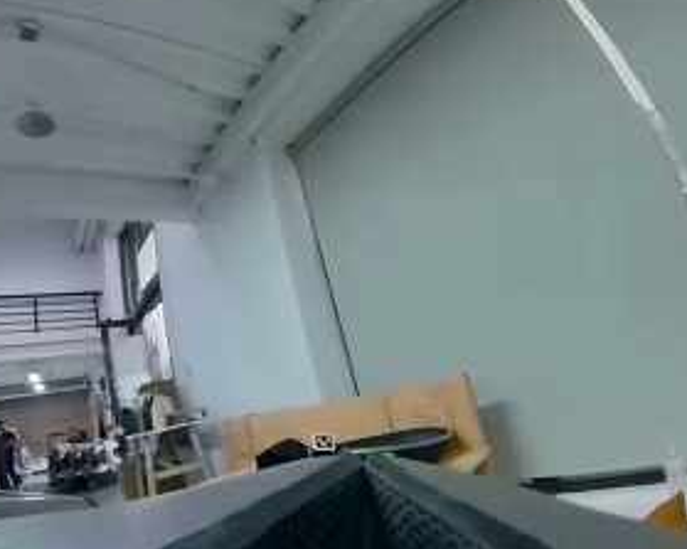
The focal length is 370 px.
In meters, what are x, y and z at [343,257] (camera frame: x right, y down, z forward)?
(0.000, -0.098, 2.122)

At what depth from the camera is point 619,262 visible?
1077 mm

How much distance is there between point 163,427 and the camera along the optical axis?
2.627 meters

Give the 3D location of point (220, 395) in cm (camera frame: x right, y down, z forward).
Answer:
(-102.2, 99.1, 293.4)

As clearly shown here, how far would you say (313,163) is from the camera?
230.9 cm

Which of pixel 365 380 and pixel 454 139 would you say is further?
pixel 365 380

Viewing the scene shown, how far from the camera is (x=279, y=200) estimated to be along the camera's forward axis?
89.69 inches

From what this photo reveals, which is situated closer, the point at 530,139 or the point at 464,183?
the point at 530,139

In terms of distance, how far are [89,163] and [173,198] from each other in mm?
752

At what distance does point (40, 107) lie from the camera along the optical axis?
181.6 centimetres

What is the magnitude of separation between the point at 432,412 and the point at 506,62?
1469mm

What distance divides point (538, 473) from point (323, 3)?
2.458 meters

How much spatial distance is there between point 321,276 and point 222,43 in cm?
147.8

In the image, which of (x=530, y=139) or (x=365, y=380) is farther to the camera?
(x=365, y=380)

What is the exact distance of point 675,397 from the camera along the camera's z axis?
0.924 metres

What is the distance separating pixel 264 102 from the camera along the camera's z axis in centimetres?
213.6

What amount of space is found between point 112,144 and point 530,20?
264.5 centimetres

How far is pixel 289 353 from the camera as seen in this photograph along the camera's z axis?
2.140 metres

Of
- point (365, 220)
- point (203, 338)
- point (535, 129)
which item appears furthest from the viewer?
point (203, 338)

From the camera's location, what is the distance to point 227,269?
275.0cm

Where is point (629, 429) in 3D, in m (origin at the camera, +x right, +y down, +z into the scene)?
(0.988, 0.543, 1.032)

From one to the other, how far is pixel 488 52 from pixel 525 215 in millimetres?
742

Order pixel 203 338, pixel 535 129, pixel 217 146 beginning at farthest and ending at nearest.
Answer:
pixel 203 338 → pixel 217 146 → pixel 535 129
